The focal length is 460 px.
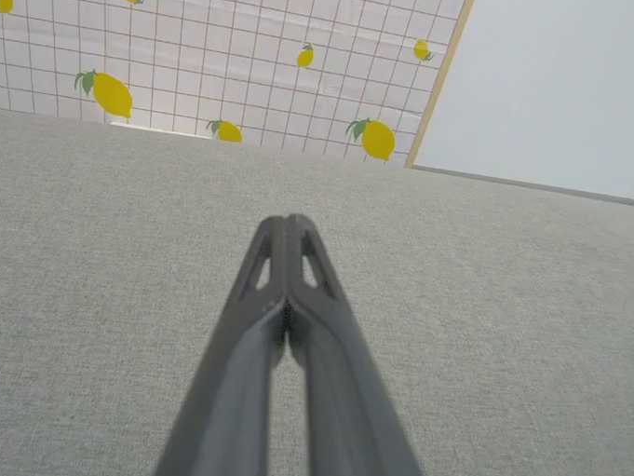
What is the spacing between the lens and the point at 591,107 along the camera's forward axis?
122.0cm

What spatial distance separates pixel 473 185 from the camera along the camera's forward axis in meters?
0.52

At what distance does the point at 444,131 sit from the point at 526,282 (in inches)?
35.94

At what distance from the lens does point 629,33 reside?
43.72 inches

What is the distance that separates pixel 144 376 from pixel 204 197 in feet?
0.56

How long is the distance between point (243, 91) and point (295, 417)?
819 mm

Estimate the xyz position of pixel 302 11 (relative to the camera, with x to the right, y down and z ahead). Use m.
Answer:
(-0.028, -0.444, 0.851)

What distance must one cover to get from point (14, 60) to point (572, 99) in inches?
52.10

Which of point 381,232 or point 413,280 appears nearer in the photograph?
point 413,280

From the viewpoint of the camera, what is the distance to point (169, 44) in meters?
0.85

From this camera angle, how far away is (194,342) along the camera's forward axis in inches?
9.64

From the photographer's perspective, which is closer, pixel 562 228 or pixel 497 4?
pixel 562 228

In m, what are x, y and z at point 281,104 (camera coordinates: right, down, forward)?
(-0.076, -0.290, 0.958)

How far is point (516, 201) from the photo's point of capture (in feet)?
1.69

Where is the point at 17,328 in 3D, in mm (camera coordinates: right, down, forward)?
(-156, 48, 223)

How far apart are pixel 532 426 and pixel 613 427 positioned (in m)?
0.05

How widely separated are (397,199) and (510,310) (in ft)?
0.48

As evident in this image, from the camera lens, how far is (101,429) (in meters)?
0.20

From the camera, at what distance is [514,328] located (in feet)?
1.05

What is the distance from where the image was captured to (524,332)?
32.0cm

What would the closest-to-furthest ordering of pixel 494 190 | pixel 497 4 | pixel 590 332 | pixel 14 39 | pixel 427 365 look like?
pixel 427 365
pixel 590 332
pixel 494 190
pixel 14 39
pixel 497 4

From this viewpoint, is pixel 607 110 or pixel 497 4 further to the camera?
pixel 607 110

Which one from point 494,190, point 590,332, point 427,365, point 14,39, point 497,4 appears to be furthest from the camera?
point 497,4
